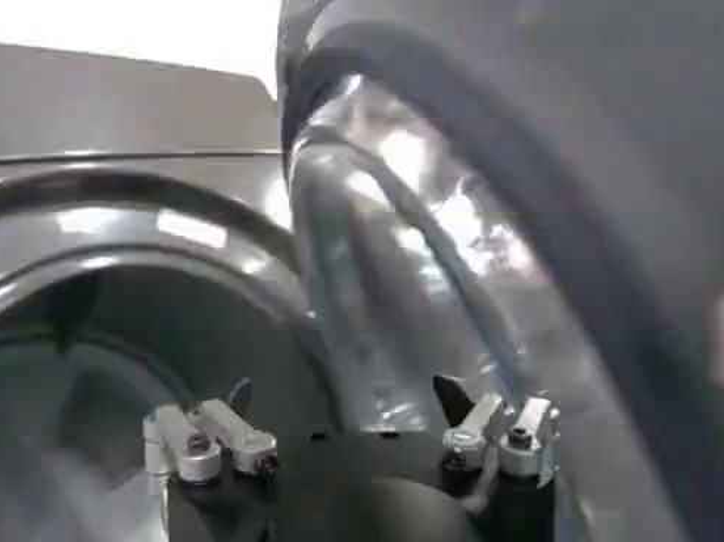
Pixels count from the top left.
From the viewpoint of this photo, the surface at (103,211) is 0.43 m away.
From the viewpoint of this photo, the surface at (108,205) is 0.44 m away.
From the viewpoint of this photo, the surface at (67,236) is 0.40 m away.
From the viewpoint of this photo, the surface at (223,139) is 0.57 m away.
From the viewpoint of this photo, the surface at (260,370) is 0.54 m away.
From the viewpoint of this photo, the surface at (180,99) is 0.55 m away.
